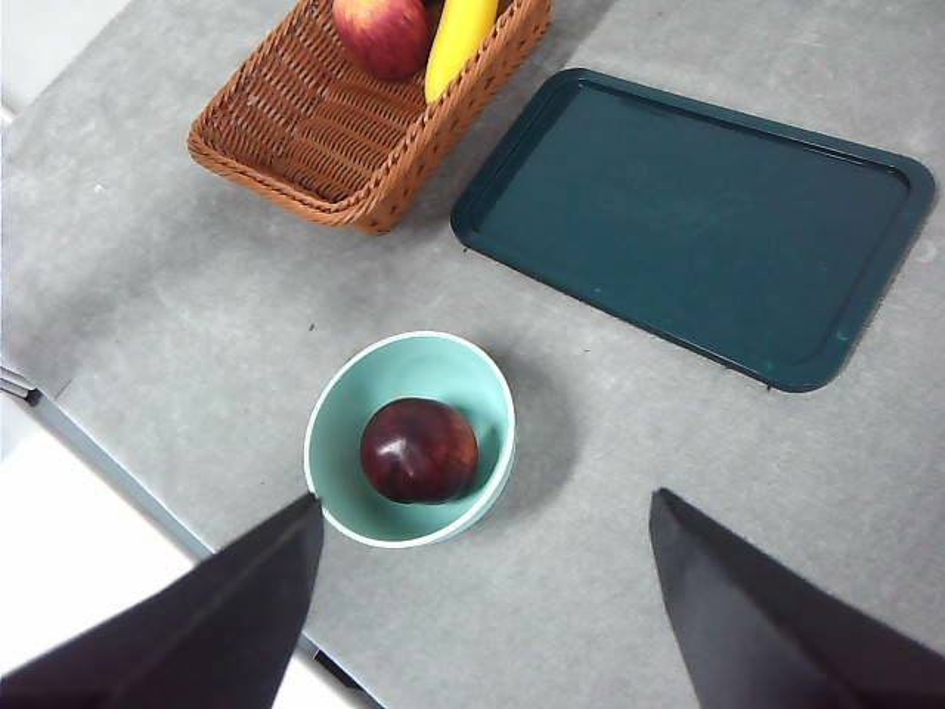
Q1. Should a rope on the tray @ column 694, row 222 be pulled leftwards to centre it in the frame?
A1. yes

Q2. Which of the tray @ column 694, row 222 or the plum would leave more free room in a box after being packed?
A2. the plum

